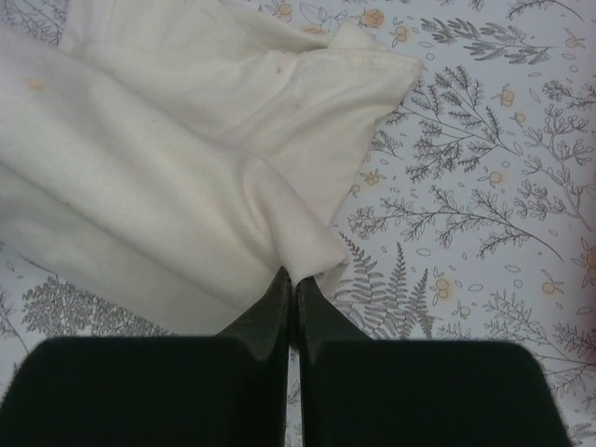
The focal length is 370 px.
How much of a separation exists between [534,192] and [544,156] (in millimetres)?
30

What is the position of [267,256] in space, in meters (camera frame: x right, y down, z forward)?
(-0.013, 0.012, 0.154)

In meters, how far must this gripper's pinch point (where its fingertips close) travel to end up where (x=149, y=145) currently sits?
0.089

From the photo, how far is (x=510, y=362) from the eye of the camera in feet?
0.108

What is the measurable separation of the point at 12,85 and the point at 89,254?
96 mm

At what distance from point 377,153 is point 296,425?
9.54 inches

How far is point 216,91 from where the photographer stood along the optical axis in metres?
0.276

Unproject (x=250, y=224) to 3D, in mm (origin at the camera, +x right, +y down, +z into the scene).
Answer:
(-20, -1, 155)

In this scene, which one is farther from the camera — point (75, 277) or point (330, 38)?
point (330, 38)

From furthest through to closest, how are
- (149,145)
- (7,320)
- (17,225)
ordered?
(7,320), (17,225), (149,145)

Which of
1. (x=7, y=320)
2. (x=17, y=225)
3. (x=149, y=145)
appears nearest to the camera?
(x=149, y=145)

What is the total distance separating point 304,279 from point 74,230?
0.529ft

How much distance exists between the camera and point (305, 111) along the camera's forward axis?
10.72 inches

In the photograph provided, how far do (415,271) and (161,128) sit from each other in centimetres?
19.5

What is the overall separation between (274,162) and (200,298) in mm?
113

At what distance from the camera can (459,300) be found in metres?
0.264

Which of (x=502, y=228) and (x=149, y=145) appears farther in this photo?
(x=502, y=228)

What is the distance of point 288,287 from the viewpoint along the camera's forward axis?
0.391ft

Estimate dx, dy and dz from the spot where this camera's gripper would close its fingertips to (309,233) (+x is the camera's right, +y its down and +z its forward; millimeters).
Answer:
(6, -17, -3)

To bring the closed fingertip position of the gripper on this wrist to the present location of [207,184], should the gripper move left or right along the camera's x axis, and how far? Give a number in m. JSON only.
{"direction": "left", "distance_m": 0.039}

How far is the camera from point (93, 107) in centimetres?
17.4

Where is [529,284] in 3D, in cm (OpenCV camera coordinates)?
(16.9, 4.2, 26.6)

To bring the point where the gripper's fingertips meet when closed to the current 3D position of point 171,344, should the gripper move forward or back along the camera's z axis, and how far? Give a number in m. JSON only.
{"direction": "back", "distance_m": 0.115}

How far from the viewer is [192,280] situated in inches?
6.35

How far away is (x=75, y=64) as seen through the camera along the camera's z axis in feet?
0.598

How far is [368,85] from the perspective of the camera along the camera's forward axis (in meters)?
0.270
